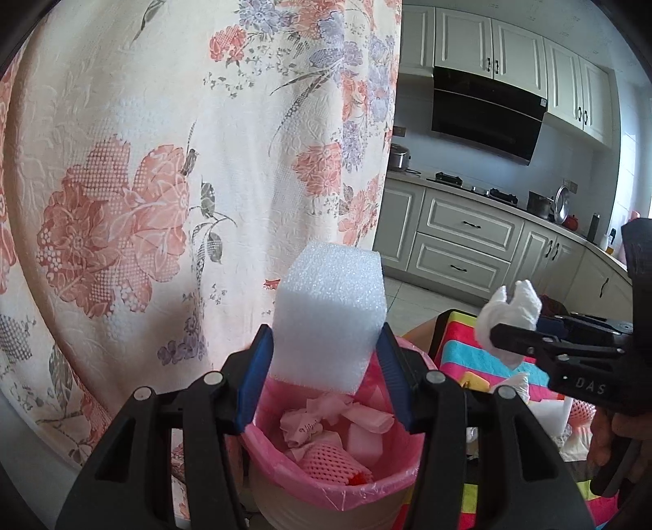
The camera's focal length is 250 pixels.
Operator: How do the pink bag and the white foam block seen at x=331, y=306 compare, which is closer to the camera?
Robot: white foam block
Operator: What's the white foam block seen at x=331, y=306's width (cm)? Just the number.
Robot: 5.0
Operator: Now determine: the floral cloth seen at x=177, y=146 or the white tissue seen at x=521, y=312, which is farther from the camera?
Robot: white tissue
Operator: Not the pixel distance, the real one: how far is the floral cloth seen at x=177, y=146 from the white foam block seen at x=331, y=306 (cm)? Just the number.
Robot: 12.2
